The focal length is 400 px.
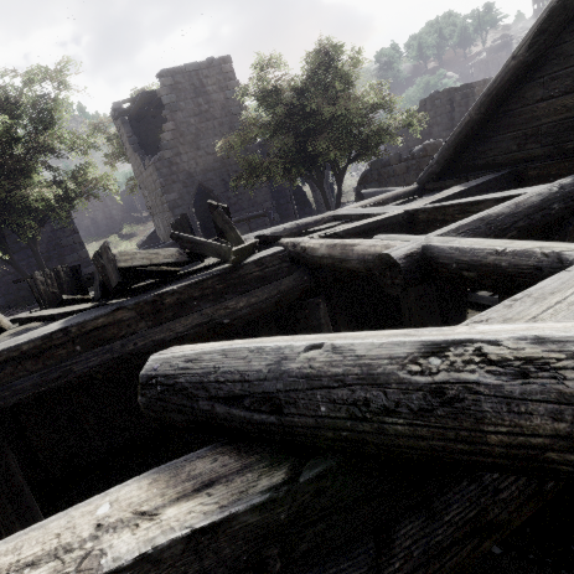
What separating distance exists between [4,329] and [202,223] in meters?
22.0

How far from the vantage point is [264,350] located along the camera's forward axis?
1.61m

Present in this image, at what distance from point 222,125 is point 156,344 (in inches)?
760

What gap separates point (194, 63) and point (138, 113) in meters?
4.72

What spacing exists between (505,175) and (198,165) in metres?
16.9

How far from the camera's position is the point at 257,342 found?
5.44ft

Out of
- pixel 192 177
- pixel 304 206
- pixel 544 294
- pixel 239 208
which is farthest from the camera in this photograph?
pixel 304 206

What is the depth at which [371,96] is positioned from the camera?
1498cm

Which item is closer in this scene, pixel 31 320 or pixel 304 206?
pixel 31 320

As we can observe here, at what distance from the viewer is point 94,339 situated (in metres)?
4.72

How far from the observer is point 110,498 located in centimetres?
144

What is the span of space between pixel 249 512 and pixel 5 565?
0.84 metres

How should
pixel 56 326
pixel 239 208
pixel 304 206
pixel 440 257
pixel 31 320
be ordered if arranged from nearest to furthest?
pixel 440 257 → pixel 56 326 → pixel 31 320 → pixel 239 208 → pixel 304 206

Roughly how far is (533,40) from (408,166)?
8.49m

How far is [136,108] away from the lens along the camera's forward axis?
21.3m

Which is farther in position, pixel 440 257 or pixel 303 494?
pixel 440 257

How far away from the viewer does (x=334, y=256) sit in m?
4.92

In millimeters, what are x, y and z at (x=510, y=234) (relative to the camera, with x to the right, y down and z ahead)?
(2217, -517, 4245)

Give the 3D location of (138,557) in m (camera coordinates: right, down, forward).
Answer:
(-0.47, 0.85, 1.18)

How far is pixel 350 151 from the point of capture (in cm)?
1591

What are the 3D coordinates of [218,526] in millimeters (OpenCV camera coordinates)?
(-231, 794, 1274)

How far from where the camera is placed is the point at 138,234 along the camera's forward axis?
152 feet
